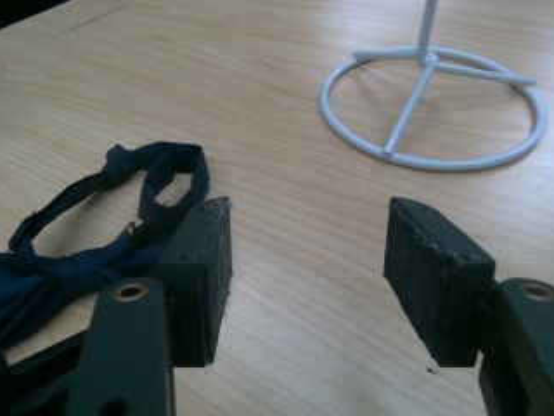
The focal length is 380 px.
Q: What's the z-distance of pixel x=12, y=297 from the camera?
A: 15.4 centimetres.
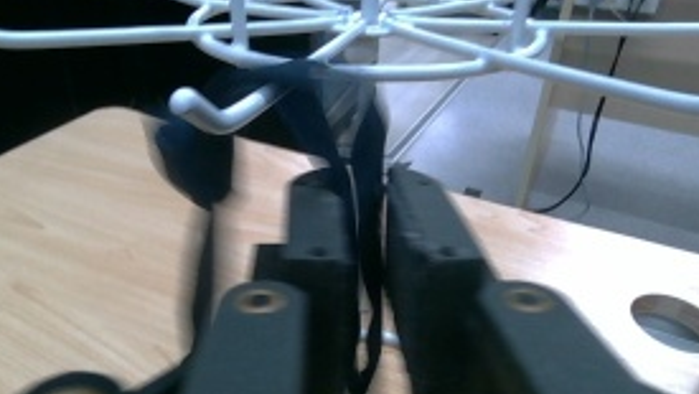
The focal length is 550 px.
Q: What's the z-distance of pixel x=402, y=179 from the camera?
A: 10.1 centimetres.
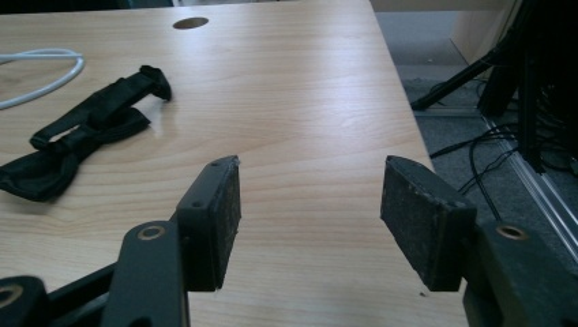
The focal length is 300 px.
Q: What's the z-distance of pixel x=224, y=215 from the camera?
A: 8.0 centimetres.
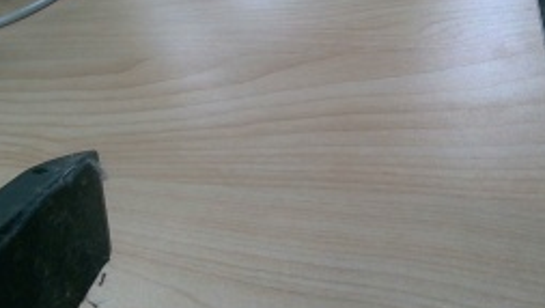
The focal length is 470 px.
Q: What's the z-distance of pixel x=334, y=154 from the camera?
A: 17.7 centimetres.
